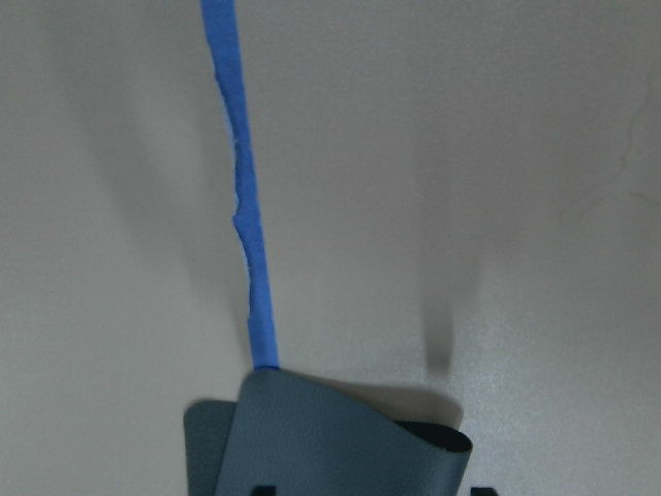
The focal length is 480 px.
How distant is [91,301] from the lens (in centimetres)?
18.1

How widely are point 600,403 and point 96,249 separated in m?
0.194

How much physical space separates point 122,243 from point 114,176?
24mm

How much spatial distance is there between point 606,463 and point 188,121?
0.659 feet

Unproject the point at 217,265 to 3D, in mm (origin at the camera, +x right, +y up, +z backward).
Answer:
(-41, -7, -171)

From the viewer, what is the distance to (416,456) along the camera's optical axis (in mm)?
175

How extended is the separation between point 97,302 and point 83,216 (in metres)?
0.034

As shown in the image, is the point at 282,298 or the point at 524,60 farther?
the point at 282,298

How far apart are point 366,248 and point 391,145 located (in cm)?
3.6

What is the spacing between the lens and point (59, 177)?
164 millimetres

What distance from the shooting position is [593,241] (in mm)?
156

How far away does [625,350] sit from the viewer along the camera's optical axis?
6.62 inches

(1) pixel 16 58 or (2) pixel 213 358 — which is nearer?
(1) pixel 16 58

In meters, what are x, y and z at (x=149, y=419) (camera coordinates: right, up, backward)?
(-0.076, -0.072, -0.198)

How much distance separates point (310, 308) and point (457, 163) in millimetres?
72

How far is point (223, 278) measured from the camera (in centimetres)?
17.2

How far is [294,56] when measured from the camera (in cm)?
14.4

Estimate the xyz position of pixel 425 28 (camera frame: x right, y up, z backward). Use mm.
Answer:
(27, 63, -138)

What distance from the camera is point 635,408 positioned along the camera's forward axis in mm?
176

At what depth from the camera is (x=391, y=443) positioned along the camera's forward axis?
0.178 metres
